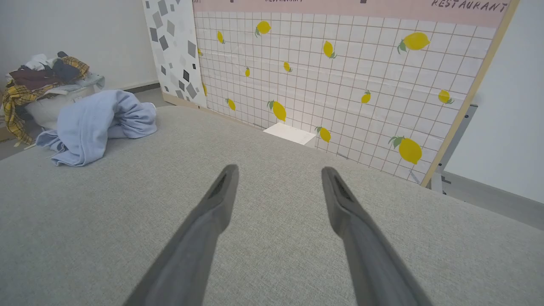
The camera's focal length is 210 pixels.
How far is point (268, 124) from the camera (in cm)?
104.5
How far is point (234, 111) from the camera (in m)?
1.157
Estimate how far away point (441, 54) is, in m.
0.556
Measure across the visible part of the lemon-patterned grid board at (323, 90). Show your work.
Real size ≈ 113.1 cm
Opposite edges: (203, 77), (460, 106)
Size in pixels = √((460 - 203)² + (106 - 77)²) = 259 px
